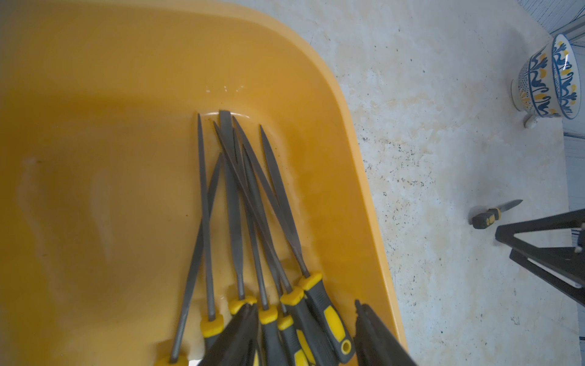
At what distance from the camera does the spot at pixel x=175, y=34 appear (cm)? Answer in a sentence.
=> The range from the camera to the spot at pixel x=175, y=34 is 8.1 cm.
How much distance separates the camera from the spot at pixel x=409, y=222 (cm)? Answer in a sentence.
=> Looking through the camera, the spot at pixel x=409, y=222 is about 21.8 cm away.
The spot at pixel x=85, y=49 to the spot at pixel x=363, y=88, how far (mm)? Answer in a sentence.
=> Measured in 3D, the distance from the spot at pixel x=85, y=49 to the spot at pixel x=363, y=88 is 198 mm.
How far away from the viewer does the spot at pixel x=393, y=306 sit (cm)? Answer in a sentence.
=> The spot at pixel x=393, y=306 lies at roughly 11.0 cm from the camera.
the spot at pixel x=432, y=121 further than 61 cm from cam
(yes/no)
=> no
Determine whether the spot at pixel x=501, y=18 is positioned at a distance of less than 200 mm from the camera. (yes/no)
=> no
